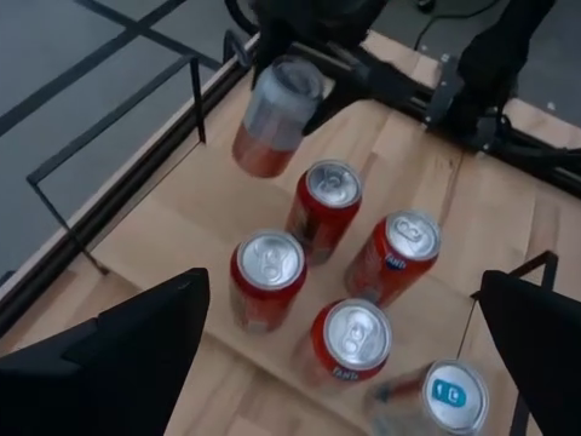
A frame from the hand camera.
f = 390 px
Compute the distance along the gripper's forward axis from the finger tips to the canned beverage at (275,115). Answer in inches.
10.9 in
